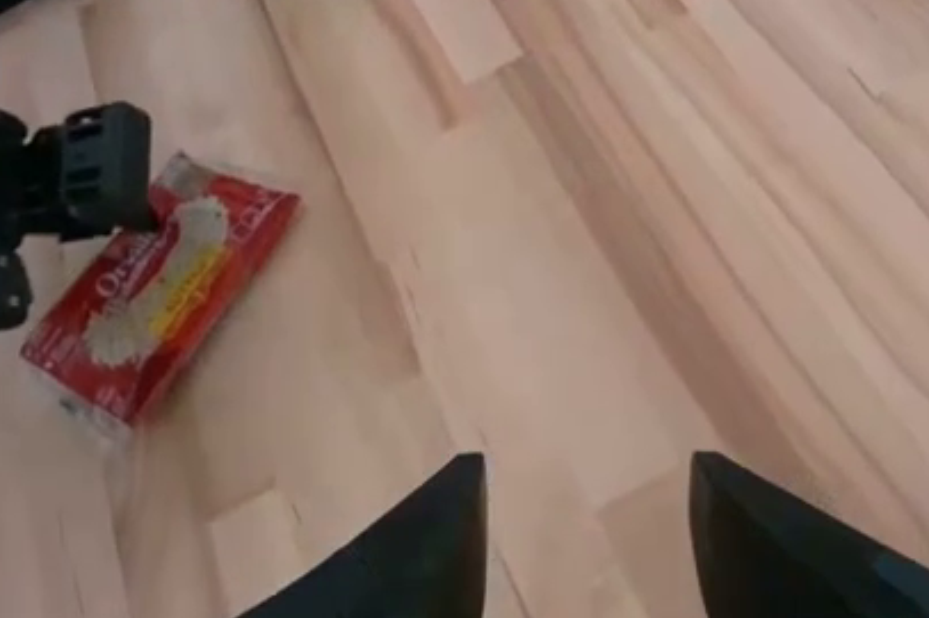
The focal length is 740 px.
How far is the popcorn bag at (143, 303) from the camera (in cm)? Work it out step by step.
True size ≈ 16.4 cm
Edges: (63, 405), (243, 180)
Size in pixels = √((243 − 63)² + (405 − 180)²) = 288 px
Depth = focal length × true size / size in pixels = 740 × 16.4 / 288 = 42.1 cm
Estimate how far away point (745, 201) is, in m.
0.385
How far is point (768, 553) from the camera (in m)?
0.079
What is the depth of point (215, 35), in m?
0.535
